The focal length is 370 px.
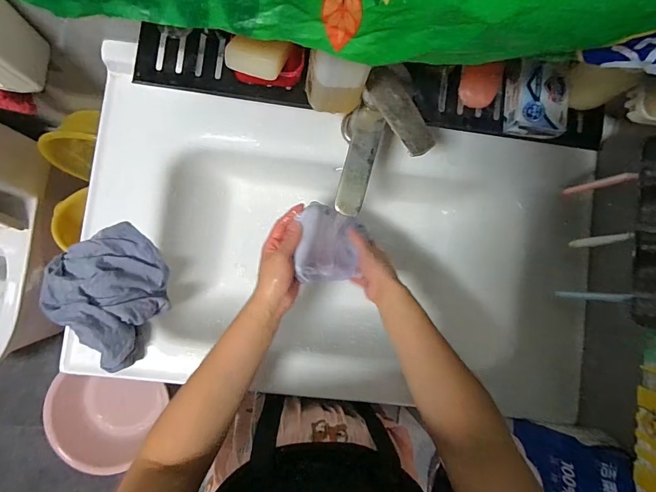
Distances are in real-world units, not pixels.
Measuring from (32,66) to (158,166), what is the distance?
217 millimetres

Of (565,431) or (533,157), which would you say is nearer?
(565,431)

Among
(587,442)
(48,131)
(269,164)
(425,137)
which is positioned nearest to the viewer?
(425,137)

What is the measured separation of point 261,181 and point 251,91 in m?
0.273

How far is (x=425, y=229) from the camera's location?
2.553ft

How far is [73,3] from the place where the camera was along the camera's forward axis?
233mm

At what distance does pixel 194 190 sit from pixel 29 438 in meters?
1.231

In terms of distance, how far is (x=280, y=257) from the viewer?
47.4 centimetres

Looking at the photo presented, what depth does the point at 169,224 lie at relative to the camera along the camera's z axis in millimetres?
607

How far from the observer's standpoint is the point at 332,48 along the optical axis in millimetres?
253

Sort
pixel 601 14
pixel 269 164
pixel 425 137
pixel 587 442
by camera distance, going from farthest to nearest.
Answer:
pixel 269 164
pixel 587 442
pixel 425 137
pixel 601 14

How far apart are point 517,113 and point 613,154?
289 millimetres

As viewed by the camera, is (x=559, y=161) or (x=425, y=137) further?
(x=559, y=161)

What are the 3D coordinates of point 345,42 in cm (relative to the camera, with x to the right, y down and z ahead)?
(1.1, -13.6, 25.0)

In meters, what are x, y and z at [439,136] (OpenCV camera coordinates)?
(0.179, -0.178, 0.617)

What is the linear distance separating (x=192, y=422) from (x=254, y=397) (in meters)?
0.264

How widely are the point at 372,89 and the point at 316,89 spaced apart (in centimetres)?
7.5

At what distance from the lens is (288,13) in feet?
0.769

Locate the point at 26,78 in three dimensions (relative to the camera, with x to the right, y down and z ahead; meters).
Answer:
(-0.440, -0.245, 0.517)

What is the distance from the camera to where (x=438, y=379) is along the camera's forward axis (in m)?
0.440

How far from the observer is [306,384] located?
586 millimetres

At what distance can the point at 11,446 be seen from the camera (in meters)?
1.207

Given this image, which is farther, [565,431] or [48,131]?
[48,131]
